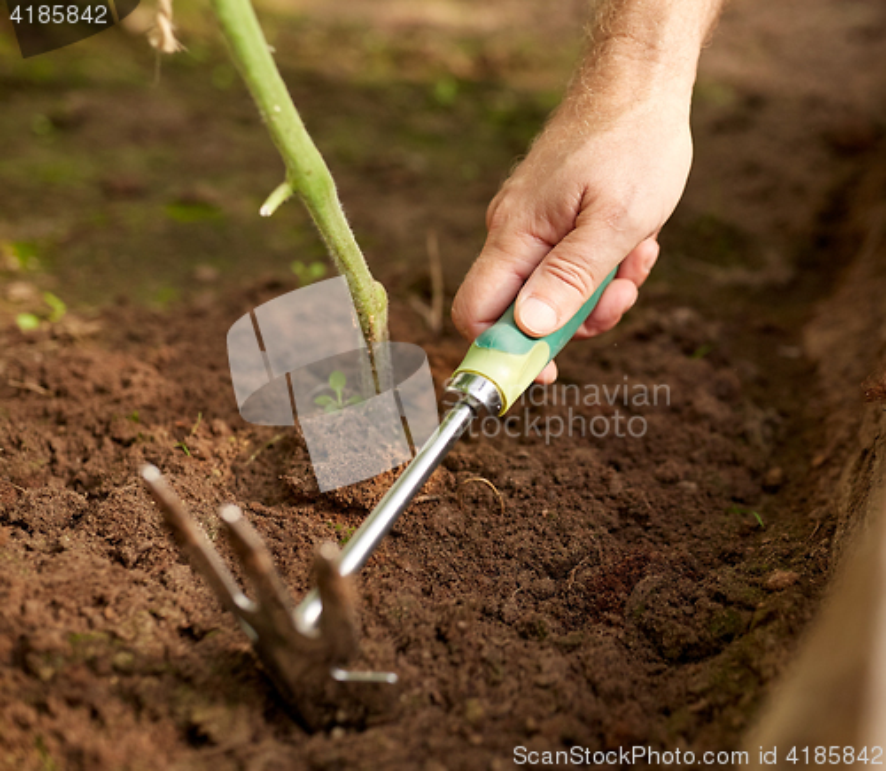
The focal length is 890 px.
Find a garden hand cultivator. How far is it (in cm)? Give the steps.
Pixel: (334, 569)
Edge pixels: (245, 630), (613, 272)
Span in pixels = √((613 - 245)² + (630 - 272)²) = 513 px
Real span ≈ 22.1 cm
Distance = focal length × real span / span in pixels = 890 × 22.1 / 513 = 38.3 cm
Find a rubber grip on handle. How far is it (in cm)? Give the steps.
Pixel: (521, 350)
Edge pixels: (456, 373), (617, 270)
Span in pixels = √((617 - 456)² + (373 - 270)²) = 191 px
Real span ≈ 10.3 cm
Distance = focal length × real span / span in pixels = 890 × 10.3 / 191 = 48.0 cm
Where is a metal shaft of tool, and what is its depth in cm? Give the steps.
Pixel: (392, 506)
Edge pixels: (298, 626), (470, 404)
Span in pixels = √((470 - 298)² + (626 - 404)²) = 281 px
Real span ≈ 13.5 cm
Distance = focal length × real span / span in pixels = 890 × 13.5 / 281 = 42.8 cm
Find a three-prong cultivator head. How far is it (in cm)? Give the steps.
Pixel: (272, 599)
Edge pixels: (142, 472), (396, 681)
Span in pixels = √((396 - 142)² + (681 - 472)²) = 329 px
Real span ≈ 13.8 cm
Distance = focal length × real span / span in pixels = 890 × 13.8 / 329 = 37.3 cm
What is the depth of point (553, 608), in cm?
46.3
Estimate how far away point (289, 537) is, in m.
0.479
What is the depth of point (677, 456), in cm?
56.9
